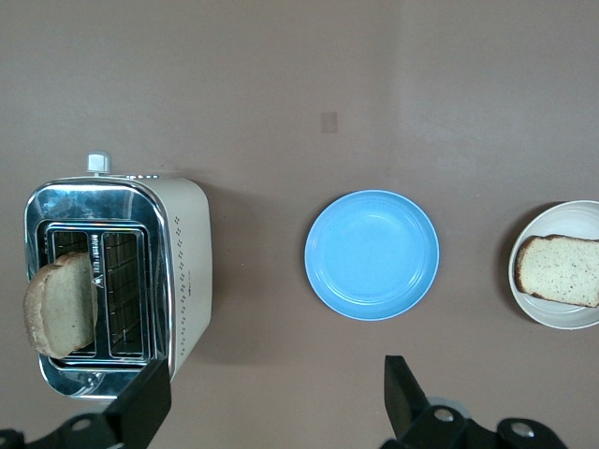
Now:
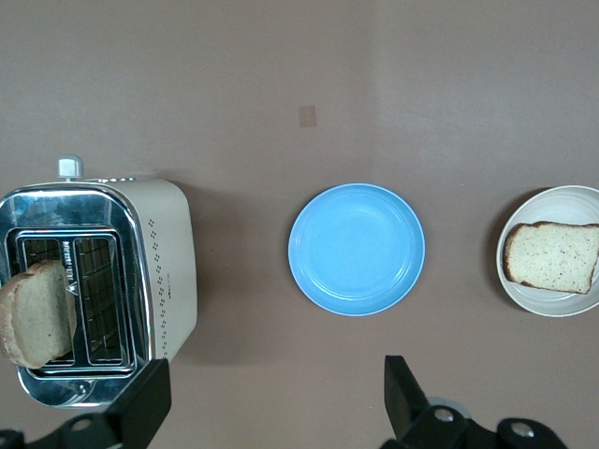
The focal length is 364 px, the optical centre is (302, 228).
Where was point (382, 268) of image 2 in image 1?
[395, 275]
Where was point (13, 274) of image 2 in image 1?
[42, 265]
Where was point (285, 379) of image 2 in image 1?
[295, 381]
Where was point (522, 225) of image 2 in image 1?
[535, 238]
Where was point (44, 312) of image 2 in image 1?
[69, 304]
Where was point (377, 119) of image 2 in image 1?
[397, 128]
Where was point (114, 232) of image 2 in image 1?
[142, 227]
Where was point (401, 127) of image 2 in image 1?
[420, 137]
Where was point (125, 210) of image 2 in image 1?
[155, 207]
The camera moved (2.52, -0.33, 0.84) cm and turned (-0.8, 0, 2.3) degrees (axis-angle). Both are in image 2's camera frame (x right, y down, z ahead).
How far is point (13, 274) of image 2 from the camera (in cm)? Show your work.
In image 1: (42, 265)
Lens distortion: small
Without the rotation = (42, 265) rotated by (0.8, 0, -2.3) degrees = (44, 270)
Shift in x = 44 - 13 = 31 px
Pixels from centre = 44 - 302 = -258 px
Depth = (focal length × move right - pixels from centre × move ahead) / shift = (364 × 2.52 - (-258) × 0.84) / 31 = (917.28 - (-216.72)) / 31 = 1134 / 31 = 36.6 cm
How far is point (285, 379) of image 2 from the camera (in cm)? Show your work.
In image 1: (295, 381)
Lens distortion: small
Without the rotation = (295, 381) rotated by (0.8, 0, -2.3) degrees = (301, 375)
Shift in x = 301 - 285 = 16 px
Pixels from centre = 301 - 302 = -1 px
Depth = (focal length × move right - pixels from centre × move ahead) / shift = (364 × 2.52 - (-1) × 0.84) / 16 = (917.28 - (-0.84)) / 16 = 918.12 / 16 = 57.4 cm
